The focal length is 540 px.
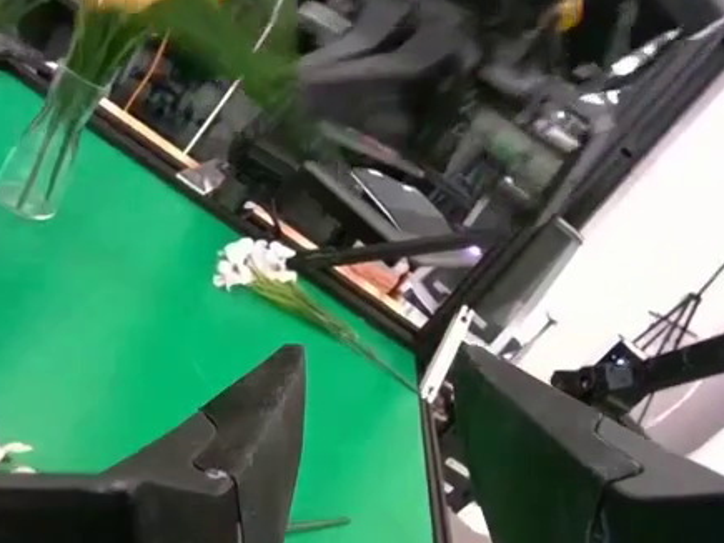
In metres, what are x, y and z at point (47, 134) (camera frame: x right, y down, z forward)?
(-0.278, -0.122, 0.455)

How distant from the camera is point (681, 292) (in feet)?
10.999

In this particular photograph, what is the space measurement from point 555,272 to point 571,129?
2372 mm

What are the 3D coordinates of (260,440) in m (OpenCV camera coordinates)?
(-0.014, 0.022, 0.070)

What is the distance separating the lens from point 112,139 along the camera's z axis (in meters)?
0.746

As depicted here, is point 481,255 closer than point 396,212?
Yes

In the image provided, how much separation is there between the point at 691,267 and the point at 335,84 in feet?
11.947

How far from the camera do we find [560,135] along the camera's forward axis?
23.1cm

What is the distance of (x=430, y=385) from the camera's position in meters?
0.747

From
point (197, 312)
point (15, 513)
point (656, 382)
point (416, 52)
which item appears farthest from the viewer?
point (656, 382)

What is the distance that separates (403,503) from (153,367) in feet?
0.867

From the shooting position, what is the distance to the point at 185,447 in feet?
0.211

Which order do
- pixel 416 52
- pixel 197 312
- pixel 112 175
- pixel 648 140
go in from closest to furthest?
pixel 416 52 < pixel 197 312 < pixel 112 175 < pixel 648 140

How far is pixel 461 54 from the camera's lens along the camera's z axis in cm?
23.1

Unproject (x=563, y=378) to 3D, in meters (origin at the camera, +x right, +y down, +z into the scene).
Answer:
(0.316, 0.170, 0.881)

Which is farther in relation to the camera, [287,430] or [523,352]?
[523,352]

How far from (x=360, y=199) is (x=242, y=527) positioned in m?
1.151

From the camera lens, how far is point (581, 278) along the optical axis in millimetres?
3458

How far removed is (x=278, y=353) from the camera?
10.3 centimetres

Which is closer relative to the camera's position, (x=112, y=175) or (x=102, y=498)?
(x=102, y=498)

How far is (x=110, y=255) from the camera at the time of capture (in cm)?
51.9

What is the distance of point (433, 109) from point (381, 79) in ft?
0.100

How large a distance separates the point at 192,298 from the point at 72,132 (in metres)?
0.196
